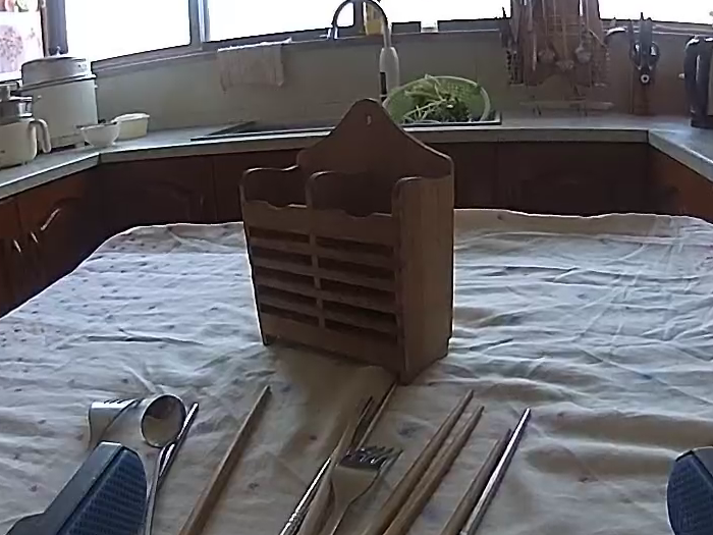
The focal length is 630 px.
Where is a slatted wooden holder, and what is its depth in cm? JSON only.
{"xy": [347, 232], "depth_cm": 41.7}
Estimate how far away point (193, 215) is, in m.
1.587
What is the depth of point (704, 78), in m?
1.342
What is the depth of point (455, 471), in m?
0.329
